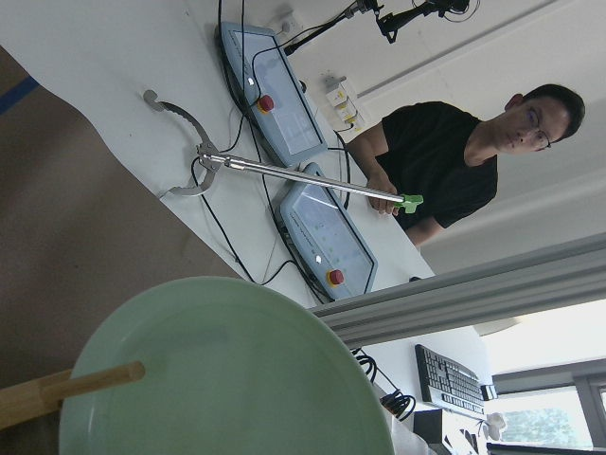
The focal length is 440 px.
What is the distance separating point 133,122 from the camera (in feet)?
1.965

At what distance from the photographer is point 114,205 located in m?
0.413

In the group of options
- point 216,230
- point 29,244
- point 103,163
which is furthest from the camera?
point 216,230

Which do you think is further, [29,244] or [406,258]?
[406,258]

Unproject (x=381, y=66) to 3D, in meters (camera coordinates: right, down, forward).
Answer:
(0.399, -0.831, 2.249)

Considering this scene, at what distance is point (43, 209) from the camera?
0.357 metres

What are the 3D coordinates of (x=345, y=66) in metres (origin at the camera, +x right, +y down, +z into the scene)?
(0.218, -0.842, 2.281)

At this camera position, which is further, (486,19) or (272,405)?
(486,19)

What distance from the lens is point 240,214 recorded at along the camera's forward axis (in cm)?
72.4

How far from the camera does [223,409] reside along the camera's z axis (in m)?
0.230

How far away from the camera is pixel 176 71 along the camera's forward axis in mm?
707

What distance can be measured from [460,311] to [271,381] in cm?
29.0

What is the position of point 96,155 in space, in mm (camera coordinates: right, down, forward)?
(-194, -69, 411)

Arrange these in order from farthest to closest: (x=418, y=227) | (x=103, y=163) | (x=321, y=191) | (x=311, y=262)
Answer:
(x=418, y=227), (x=321, y=191), (x=311, y=262), (x=103, y=163)

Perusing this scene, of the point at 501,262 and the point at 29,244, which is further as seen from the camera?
the point at 501,262

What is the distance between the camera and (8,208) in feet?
1.101

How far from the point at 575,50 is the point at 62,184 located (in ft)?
7.696

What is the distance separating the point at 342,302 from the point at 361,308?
0.094ft

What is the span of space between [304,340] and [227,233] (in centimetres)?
47.2

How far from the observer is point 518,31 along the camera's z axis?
2.016 m

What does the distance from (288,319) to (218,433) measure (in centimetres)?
6.8

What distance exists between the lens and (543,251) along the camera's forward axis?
0.423 metres

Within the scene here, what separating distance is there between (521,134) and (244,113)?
35.07 inches
